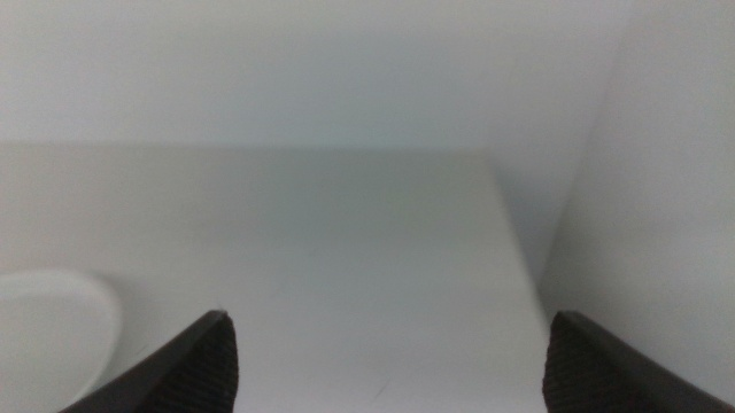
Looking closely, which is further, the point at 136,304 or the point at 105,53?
the point at 105,53

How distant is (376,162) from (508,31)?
23.5cm

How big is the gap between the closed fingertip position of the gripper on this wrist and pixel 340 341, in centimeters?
35.6

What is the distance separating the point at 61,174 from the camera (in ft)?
2.12

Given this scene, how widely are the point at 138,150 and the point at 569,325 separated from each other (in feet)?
2.29

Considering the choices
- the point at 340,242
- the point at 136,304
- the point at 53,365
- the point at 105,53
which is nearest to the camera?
the point at 53,365

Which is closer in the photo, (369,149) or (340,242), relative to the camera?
(340,242)

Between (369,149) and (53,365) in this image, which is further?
(369,149)

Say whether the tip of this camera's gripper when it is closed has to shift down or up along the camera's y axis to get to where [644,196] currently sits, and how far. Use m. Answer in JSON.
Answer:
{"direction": "up", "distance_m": 0.041}

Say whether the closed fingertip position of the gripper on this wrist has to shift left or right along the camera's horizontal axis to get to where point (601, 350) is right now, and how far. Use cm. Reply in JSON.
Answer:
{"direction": "right", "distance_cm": 3.6}

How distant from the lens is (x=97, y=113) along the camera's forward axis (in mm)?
666

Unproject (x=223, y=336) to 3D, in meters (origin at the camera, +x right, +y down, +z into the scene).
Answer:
(-0.029, 0.027, 0.105)

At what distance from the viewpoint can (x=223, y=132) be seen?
0.69 m

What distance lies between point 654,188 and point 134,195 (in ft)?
1.91

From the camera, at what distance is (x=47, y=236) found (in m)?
0.56

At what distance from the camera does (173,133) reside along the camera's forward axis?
2.255ft

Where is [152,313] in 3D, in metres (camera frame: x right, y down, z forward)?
(-0.199, 0.100, 0.481)

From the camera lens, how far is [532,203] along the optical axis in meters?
0.78

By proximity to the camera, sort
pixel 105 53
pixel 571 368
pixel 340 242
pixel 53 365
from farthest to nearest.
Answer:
pixel 105 53
pixel 340 242
pixel 53 365
pixel 571 368

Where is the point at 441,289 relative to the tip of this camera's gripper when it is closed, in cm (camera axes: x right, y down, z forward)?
(6.7, 5.3, 40.3)

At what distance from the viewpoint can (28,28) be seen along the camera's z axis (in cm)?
59.7

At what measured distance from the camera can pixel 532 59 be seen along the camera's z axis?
2.112ft

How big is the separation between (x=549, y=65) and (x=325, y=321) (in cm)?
42.2

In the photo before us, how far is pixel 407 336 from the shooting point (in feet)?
1.54

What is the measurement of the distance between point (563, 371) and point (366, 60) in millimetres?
568

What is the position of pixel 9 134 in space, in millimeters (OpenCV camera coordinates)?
(-469, -93, 682)

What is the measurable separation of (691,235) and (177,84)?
0.59 m
